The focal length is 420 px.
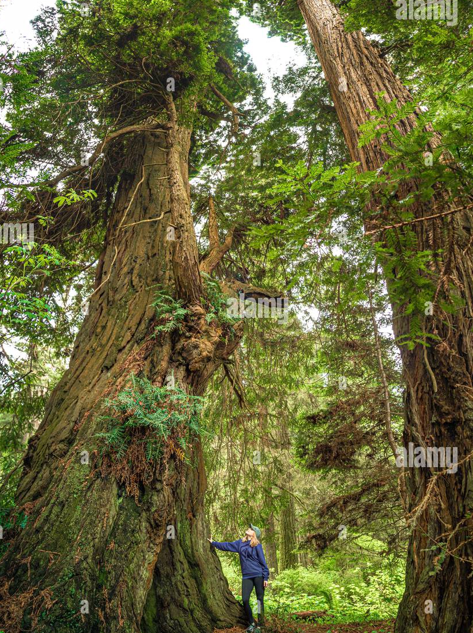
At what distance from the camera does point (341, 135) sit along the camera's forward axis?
808 cm

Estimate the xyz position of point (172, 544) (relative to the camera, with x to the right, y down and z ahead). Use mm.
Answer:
(-727, 2619, 4782)

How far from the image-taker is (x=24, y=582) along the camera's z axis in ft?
10.7

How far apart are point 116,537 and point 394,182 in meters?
3.36

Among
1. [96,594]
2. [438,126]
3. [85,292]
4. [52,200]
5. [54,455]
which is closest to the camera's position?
[438,126]

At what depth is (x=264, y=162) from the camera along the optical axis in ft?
27.4

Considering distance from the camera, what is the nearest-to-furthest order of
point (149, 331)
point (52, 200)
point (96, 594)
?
point (96, 594)
point (149, 331)
point (52, 200)

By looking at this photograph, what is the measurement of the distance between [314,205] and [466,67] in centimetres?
200

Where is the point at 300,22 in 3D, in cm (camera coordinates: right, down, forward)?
(134, -611, 907)

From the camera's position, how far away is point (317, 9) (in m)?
7.07

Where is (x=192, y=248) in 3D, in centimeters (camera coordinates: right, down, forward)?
(-51, -78, 501)

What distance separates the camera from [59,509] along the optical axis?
3.64m

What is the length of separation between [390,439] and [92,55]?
22.2 feet

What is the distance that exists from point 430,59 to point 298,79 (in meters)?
3.64

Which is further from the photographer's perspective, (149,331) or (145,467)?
(149,331)

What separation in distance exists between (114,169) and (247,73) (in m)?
3.86

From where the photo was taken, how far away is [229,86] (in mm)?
8990

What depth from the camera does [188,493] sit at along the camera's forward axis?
17.3ft

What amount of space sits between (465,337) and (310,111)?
596 centimetres

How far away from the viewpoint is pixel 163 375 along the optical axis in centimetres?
447

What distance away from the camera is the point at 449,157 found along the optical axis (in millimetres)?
2517

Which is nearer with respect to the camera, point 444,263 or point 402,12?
point 444,263

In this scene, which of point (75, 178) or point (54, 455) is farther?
point (75, 178)
